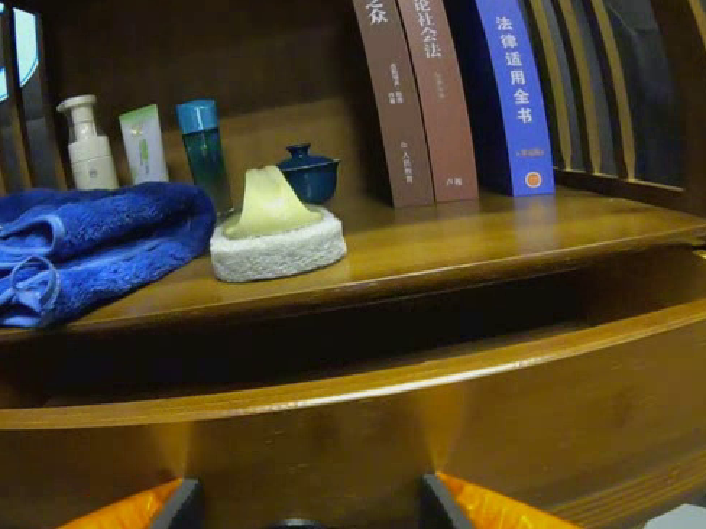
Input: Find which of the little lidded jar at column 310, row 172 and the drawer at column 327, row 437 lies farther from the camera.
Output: My answer is the little lidded jar.
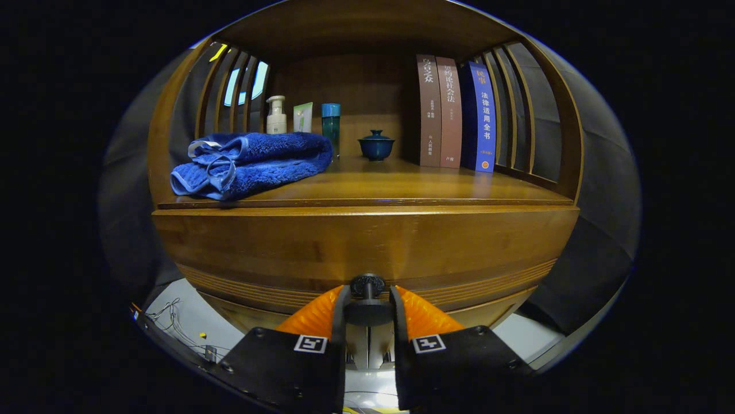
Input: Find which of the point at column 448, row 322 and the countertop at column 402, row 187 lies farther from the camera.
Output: My answer is the countertop at column 402, row 187.
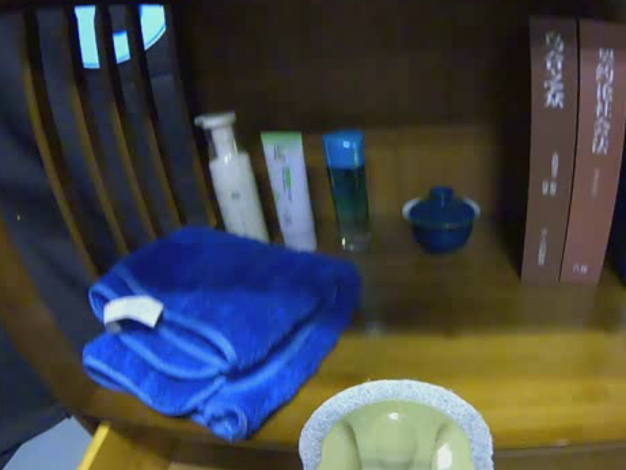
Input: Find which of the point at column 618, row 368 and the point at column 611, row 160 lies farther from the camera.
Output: My answer is the point at column 611, row 160.
